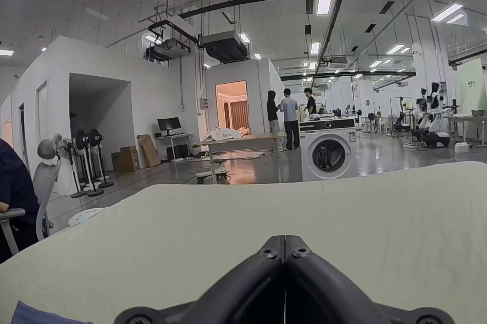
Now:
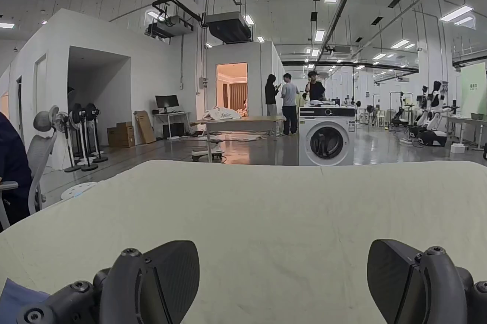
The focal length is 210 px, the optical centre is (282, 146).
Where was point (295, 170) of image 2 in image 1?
[295, 187]
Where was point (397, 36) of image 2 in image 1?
[392, 41]
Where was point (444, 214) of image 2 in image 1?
[445, 220]
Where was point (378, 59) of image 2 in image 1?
[375, 66]
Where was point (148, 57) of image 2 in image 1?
[147, 81]
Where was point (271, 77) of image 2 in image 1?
[271, 93]
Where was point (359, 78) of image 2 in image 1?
[359, 87]
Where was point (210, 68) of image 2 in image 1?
[209, 88]
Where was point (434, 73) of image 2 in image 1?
[431, 74]
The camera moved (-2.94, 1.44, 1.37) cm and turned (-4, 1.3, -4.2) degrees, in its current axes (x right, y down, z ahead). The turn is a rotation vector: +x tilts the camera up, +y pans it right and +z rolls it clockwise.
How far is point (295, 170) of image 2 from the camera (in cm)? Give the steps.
In image 1: (295, 187)
Lens distortion: small
Without the rotation = (295, 187) rotated by (4, -1.3, 4.2) degrees = (288, 173)
Parallax in x = 288 - 295 = -7 px, too small to triangulate
Depth by eye ≈ 96.1 cm
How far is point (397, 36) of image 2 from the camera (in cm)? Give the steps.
In image 1: (392, 41)
Lens distortion: too large to triangulate
Depth by eye ≈ 709.0 cm
